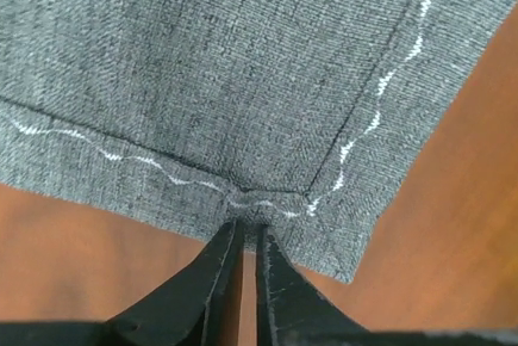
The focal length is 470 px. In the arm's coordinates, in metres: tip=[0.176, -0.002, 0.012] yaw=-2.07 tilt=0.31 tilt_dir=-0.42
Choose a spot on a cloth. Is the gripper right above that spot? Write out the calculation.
Cloth: pixel (185, 50)
Spot straight below the gripper: (250, 227)
Offset right in the image ≈ -0.016 m
Offset up in the image ≈ 0.059 m
Image right, in the arm's axes = (cos(yaw), sin(yaw)) = (cos(-2.07), sin(-2.07)) = (-0.479, -0.878)
Image up, in the arm's axes = (-sin(yaw), cos(yaw)) = (0.878, -0.479)
Move = offset right × image right + offset up × image up = -0.016 × (-0.479, -0.878) + 0.059 × (0.878, -0.479) = (0.059, -0.014) m
Target = tip + move = (0.176, -0.002) + (0.059, -0.014) = (0.235, -0.016) m
Length of the move = √(0.059² + (-0.014)²) = 0.061 m
Lined up (within 0.02 m)? 0.061 ≥ 0.02, so no
